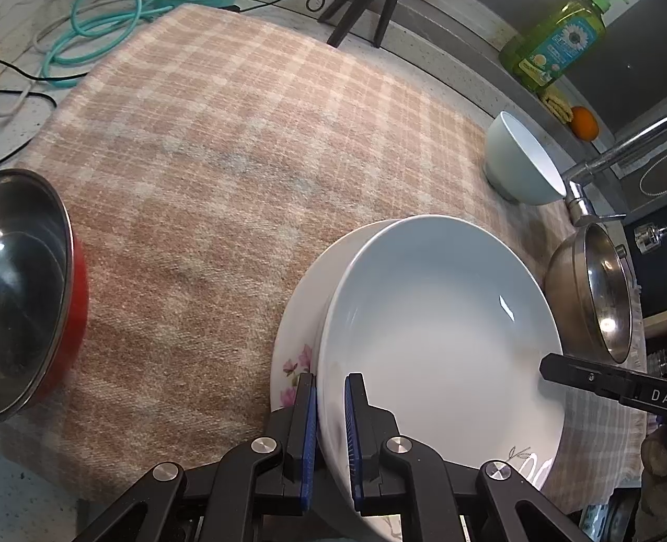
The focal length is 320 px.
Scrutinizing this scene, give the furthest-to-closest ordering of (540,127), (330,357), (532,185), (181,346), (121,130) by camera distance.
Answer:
(540,127)
(532,185)
(121,130)
(181,346)
(330,357)

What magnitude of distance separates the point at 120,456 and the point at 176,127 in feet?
0.67

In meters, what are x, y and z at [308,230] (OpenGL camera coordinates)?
(-0.016, 0.025, -0.199)

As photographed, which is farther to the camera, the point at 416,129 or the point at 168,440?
the point at 416,129

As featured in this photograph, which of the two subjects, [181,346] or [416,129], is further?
[416,129]

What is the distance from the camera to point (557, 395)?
0.17 m

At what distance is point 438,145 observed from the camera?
29.2 cm

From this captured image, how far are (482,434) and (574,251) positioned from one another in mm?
188

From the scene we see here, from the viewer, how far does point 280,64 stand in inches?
9.87

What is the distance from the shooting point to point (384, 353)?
0.16 meters

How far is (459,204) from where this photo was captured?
266 mm

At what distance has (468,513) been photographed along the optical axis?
0.191ft

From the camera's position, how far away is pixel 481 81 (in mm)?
419

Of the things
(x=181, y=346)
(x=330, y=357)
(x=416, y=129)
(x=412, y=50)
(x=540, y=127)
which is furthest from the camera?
(x=540, y=127)

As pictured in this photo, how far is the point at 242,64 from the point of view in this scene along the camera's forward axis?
0.765 ft

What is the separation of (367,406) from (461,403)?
0.11 metres

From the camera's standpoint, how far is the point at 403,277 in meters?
0.17

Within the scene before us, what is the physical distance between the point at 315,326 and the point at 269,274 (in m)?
0.06

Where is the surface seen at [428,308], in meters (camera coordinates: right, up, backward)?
(0.053, -0.021, -0.174)

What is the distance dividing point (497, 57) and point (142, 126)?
21.83 inches

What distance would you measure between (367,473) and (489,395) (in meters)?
0.14

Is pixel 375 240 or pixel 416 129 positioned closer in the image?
pixel 375 240

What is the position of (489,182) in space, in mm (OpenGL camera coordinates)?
(166, 98, -306)
